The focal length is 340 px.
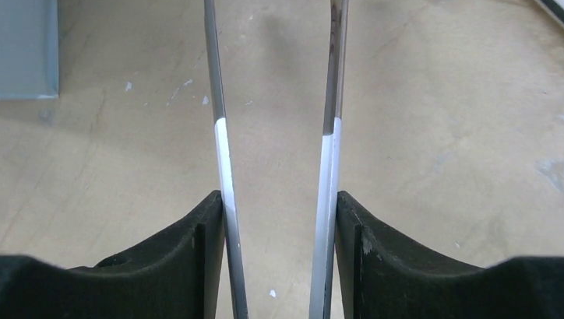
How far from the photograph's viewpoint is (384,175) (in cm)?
25.1

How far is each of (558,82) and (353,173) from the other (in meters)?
0.156

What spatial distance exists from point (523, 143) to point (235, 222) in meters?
0.218

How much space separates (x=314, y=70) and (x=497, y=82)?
0.436 feet

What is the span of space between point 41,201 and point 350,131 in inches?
10.94

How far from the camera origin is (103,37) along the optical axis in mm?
292

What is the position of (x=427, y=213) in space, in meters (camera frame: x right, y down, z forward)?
(0.107, 0.040, 0.246)

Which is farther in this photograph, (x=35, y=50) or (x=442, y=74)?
(x=35, y=50)

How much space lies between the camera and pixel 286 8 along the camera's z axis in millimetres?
266

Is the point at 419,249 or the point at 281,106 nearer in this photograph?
the point at 419,249

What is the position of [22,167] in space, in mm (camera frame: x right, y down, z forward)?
(-236, 8, 304)

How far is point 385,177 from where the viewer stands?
0.825ft

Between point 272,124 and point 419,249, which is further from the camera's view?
point 272,124

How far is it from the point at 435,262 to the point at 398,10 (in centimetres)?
23.1

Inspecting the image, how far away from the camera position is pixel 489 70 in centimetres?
24.1

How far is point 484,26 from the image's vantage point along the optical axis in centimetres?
24.2

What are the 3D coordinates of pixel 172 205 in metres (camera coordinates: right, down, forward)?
(-0.091, 0.038, 0.279)

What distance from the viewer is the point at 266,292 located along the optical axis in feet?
0.869

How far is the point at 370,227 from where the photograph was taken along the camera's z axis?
99mm

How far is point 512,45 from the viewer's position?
0.238 m

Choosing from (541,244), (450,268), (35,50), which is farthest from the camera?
(35,50)

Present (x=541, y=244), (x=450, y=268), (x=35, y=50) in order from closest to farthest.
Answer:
(x=450, y=268) → (x=541, y=244) → (x=35, y=50)

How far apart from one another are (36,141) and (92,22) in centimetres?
11.8
